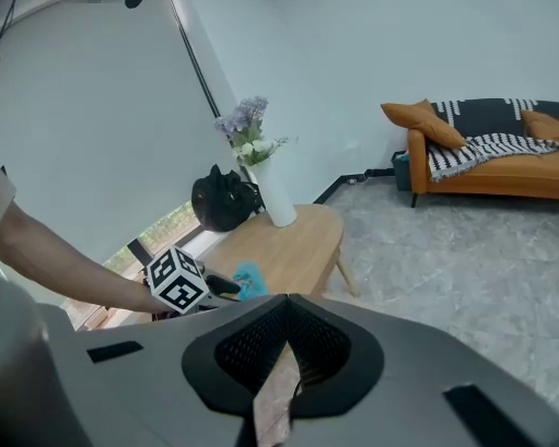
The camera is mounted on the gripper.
depth reading for the spot at pixel column 406, row 184	1.109 meters
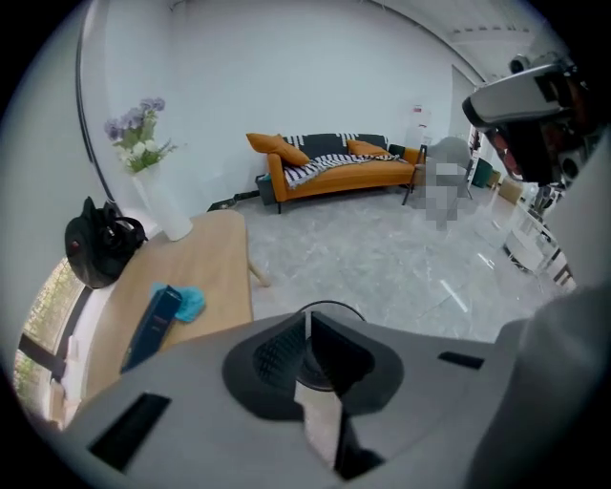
depth reading for the spot at pixel column 300, row 259	0.892 meters
